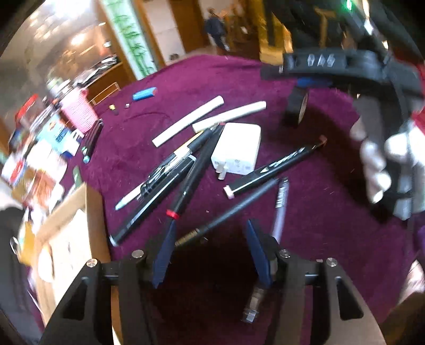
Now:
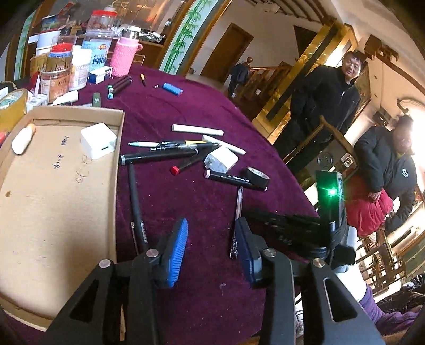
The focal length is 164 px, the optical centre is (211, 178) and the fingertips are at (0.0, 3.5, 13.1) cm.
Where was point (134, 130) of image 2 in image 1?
[116, 184]
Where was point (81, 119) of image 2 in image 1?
[66, 217]
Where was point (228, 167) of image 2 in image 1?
[251, 159]
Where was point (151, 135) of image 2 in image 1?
[135, 175]
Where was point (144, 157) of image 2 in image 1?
[133, 222]
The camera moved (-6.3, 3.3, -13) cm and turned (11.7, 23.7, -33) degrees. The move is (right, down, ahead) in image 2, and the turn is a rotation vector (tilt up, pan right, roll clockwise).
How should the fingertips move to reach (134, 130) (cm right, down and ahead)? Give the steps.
Same point in image 1: (116, 184)
Lens distortion: significant, but it mostly cancels in the depth
With the camera's turn undone = (116, 184) rotated by (-11.7, -23.7, 33) degrees = (3, 125)
Shift in x = 3 - 134 = -131 px
Pixels from centre = 3 - 211 = -208 px
Depth = (focal length × move right - pixels from centre × move ahead) / shift = (164 × (-6.3) - (-208) × (-13)) / (-131) = (-1033.2 - 2704) / (-131) = -3737.2 / (-131) = 28.5 cm
Right of the camera ≈ -15.1 cm
Down from the camera ≈ -9.4 cm
From the fingertips = (right, down, depth) - fingertips = (-15.1, -9.4, 28.5) - (0.0, 3.5, 13.1) = (-15.1, -12.9, 15.4) cm
Would the fingertips close on that exact spot? no
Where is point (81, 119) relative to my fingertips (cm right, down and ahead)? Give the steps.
Same point in image 1: (66, 217)
Lens distortion: too large to triangulate
Depth by eye ≈ 20.0 cm
Right of the camera ≈ -22.2 cm
Down from the camera ≈ -10.1 cm
From the fingertips = (right, down, depth) - fingertips = (-22.2, -10.1, 20.0) - (0.0, 3.5, 13.1) = (-22.2, -13.6, 6.9) cm
Would the fingertips close on that exact spot? no
